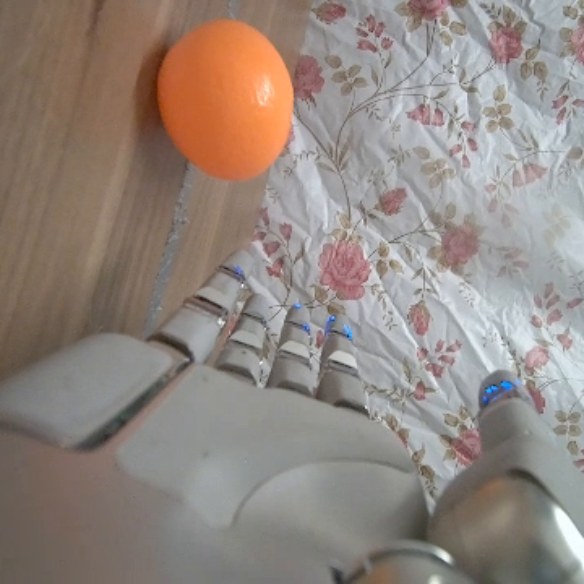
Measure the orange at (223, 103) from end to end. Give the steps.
True size ≈ 7.1 cm
Endpoints: (171, 138), (283, 64)
Apparent size = √((283 - 171)² + (138 - 64)²) = 134 px
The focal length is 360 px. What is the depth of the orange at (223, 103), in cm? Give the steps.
Distance from the camera = focal length × true size / apparent size = 360 × 7.1 / 134 = 19.1 cm
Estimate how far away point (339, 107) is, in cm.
52.6
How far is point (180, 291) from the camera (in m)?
0.300
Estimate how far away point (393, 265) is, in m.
0.534
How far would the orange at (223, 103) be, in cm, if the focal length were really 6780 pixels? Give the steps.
Distance from the camera = focal length × true size / apparent size = 6780 × 7.1 / 134 = 359.2 cm
